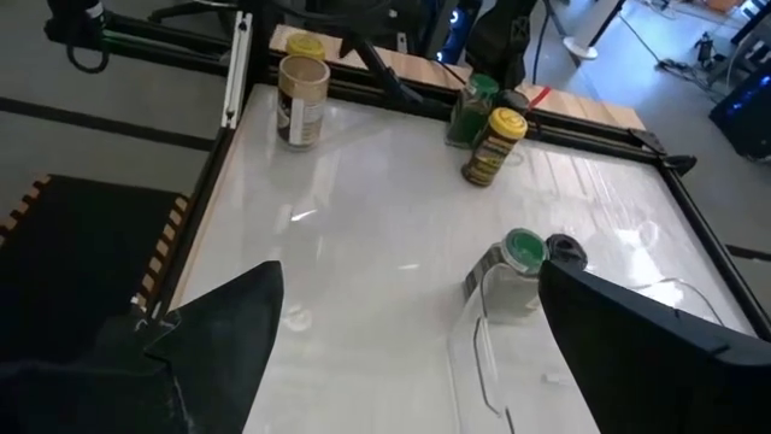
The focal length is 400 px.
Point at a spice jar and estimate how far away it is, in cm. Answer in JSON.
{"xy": [472, 107], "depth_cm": 56.1}
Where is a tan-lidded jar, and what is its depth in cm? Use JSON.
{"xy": [304, 71], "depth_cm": 45.6}
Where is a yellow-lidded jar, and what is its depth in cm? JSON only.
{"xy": [504, 130], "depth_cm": 49.3}
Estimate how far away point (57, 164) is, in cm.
136.8
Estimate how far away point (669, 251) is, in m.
0.59
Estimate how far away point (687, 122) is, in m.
2.86
